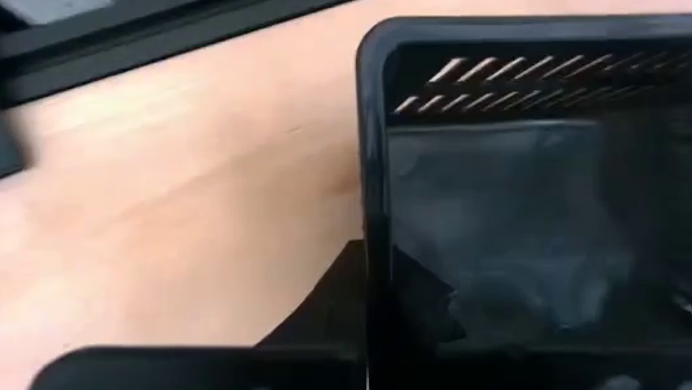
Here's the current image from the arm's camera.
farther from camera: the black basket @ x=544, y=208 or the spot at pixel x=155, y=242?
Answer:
black basket @ x=544, y=208
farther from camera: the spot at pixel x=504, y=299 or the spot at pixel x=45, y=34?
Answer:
spot at pixel x=504, y=299
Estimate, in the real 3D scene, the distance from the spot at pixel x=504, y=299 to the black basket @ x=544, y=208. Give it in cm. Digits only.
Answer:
3.4
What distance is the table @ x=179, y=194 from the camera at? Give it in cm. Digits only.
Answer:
12.6
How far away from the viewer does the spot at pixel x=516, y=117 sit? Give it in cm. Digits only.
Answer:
14.3
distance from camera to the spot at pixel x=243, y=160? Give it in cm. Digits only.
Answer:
12.9
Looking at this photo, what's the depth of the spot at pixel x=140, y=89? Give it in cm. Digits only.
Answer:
12.3
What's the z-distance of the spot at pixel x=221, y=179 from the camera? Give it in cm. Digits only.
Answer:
12.8
